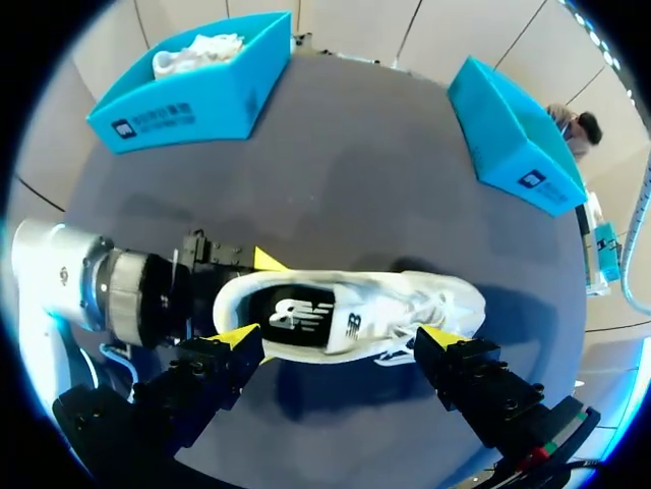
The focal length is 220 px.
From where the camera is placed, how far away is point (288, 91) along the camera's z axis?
1.031 ft

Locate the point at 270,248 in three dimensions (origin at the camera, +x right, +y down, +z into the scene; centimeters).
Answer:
(-8.4, -0.3, 24.8)

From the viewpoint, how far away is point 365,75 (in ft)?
1.175

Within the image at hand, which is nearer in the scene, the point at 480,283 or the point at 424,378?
the point at 424,378

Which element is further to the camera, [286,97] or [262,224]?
[286,97]

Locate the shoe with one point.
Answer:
(350, 311)

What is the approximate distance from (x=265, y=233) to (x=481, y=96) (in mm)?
470

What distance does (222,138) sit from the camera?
0.888 ft

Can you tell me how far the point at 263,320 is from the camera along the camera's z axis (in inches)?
7.40

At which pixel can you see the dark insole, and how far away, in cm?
(300, 311), 19.7 cm

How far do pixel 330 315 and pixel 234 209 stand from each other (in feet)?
0.589

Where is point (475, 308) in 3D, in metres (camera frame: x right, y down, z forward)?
(0.157, 0.066, 0.206)

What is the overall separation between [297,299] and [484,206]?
347mm

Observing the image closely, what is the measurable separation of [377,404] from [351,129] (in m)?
0.404

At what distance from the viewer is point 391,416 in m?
0.218

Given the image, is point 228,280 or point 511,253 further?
point 511,253

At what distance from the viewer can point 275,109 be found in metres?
0.299

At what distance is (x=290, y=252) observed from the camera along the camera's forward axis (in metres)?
0.250

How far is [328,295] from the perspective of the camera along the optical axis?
8.00 inches
